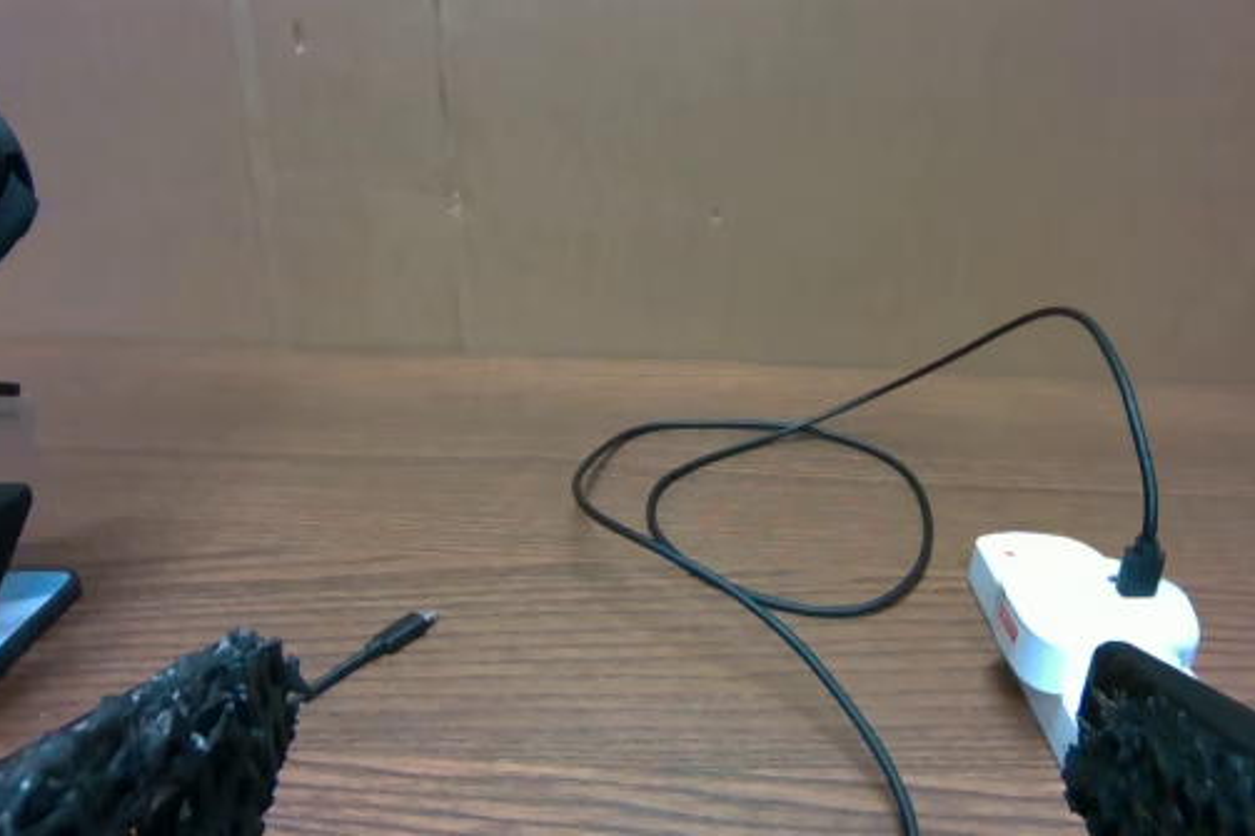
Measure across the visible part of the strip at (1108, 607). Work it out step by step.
Actual size ≈ 6.5 cm
Edges: (1007, 658), (1165, 579)
Apparent size = sqrt((1165 - 1007)^2 + (658 - 579)^2) = 177 px
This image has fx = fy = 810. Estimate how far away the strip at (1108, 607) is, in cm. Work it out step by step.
Distance = focal length * actual size / apparent size = 810 * 6.5 / 177 = 29.7 cm
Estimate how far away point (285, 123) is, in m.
0.567
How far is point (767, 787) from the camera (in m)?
0.292
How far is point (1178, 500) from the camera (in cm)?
47.4
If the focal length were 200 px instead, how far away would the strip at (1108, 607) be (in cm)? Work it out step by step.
Distance = focal length * actual size / apparent size = 200 * 6.5 / 177 = 7.3 cm
